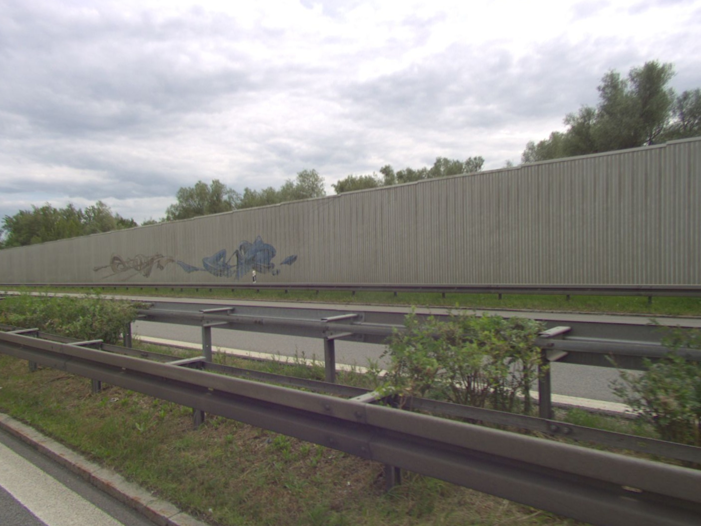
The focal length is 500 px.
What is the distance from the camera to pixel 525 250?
17011 millimetres

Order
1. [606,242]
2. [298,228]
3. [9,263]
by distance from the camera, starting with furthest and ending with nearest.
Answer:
[9,263]
[298,228]
[606,242]

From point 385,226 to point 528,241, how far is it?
5792mm

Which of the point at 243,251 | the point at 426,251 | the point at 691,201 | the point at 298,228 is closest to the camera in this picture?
the point at 691,201

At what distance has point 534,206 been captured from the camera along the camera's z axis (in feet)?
55.1

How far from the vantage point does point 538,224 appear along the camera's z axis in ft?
54.9

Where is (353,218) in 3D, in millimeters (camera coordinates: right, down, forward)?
(117, -1872, 21681)

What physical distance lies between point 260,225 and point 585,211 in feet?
50.7

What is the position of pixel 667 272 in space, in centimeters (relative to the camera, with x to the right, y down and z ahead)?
(890, 27, 1461)

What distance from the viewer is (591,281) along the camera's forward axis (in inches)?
623

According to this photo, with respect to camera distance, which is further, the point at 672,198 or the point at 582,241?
the point at 582,241

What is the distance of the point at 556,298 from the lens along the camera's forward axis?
15.0 m

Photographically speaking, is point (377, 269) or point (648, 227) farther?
point (377, 269)

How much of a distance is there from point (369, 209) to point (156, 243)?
1829cm

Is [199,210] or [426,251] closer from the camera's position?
[426,251]

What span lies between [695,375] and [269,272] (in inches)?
930

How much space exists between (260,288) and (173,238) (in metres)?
11.5

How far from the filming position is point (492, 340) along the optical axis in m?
3.37

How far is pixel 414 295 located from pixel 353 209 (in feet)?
17.4

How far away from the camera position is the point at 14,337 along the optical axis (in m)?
9.30

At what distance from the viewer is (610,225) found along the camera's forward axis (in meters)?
15.4

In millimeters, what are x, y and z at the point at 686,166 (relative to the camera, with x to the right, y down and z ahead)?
(9143, -2563, 14284)

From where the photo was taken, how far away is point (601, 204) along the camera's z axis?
1558cm
